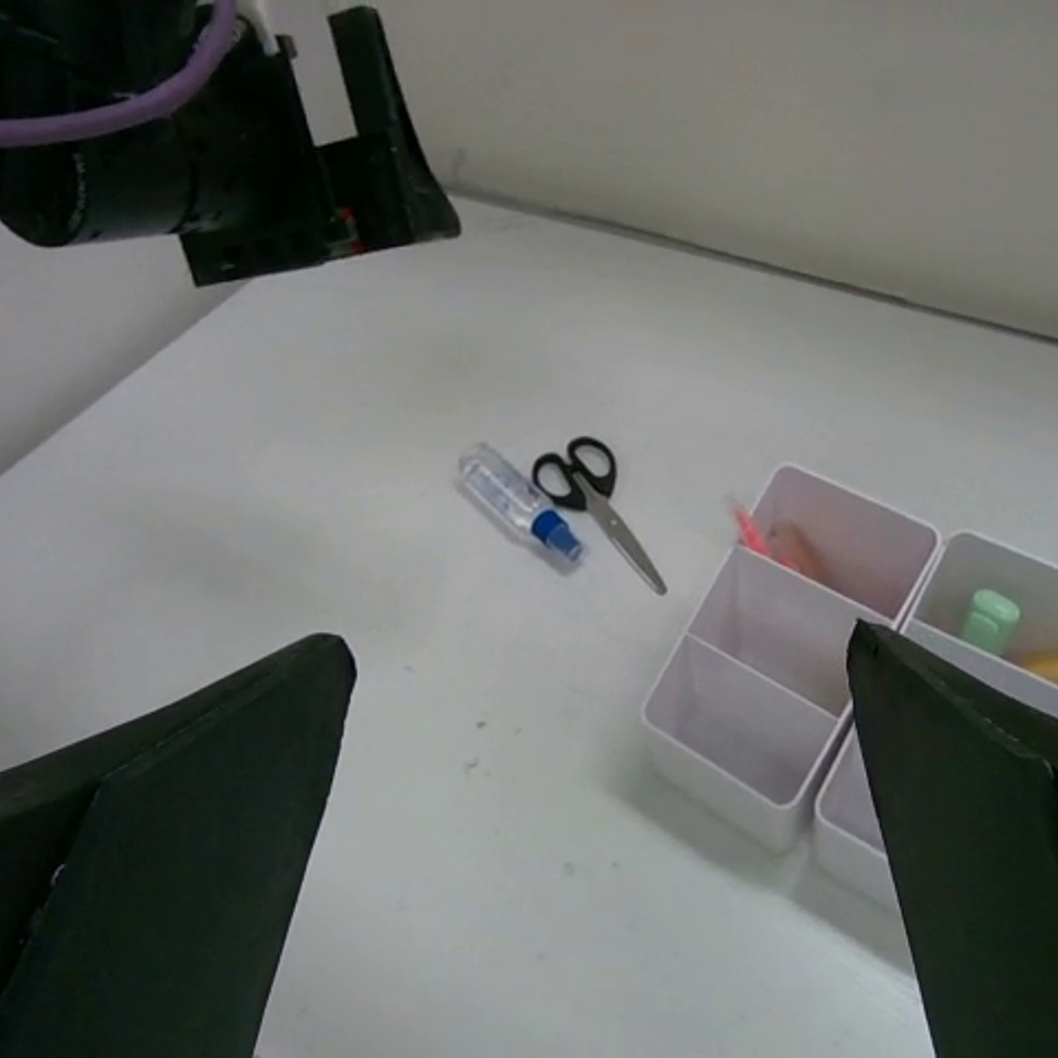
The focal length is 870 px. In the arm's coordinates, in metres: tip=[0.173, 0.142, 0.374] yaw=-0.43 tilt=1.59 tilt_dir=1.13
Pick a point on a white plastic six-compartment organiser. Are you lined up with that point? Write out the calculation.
White plastic six-compartment organiser: pixel (748, 728)
Where the gripper would land if lowered straight down: (711, 1056)
Gap right in the picture ≈ 0.033 m
Gap up in the picture ≈ 0.157 m
Picture right, in the arm's axes = (cos(yaw), sin(yaw)) = (cos(-0.43), sin(-0.43)) = (0.909, -0.417)
Picture up, in the arm's axes = (-sin(yaw), cos(yaw)) = (0.417, 0.909)
Move = gap right · picture right + gap up · picture up = 0.033 · (0.909, -0.417) + 0.157 · (0.417, 0.909) = (0.095, 0.129) m
Target = tip + move = (0.173, 0.142) + (0.095, 0.129) = (0.268, 0.271) m
Length of the move = √(0.095² + 0.129²) = 0.160 m
Lined up (within 0.02 m)? 0.160 ≥ 0.02, so no
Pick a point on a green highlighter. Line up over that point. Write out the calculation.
Green highlighter: pixel (992, 618)
Where the gripper would land if lowered straight down: (711, 1056)
Gap right in the picture ≈ 0.152 m
Gap up in the picture ≈ 0.156 m
Picture right, in the arm's axes = (cos(yaw), sin(yaw)) = (cos(-0.43), sin(-0.43)) = (0.909, -0.417)
Picture up, in the arm's axes = (-sin(yaw), cos(yaw)) = (0.417, 0.909)
Move = gap right · picture right + gap up · picture up = 0.152 · (0.909, -0.417) + 0.156 · (0.417, 0.909) = (0.203, 0.078) m
Target = tip + move = (0.173, 0.142) + (0.203, 0.078) = (0.376, 0.220) m
Length of the move = √(0.203² + 0.078²) = 0.217 m
Lined up already (within 0.02 m)? 0.217 ≥ 0.02, so no
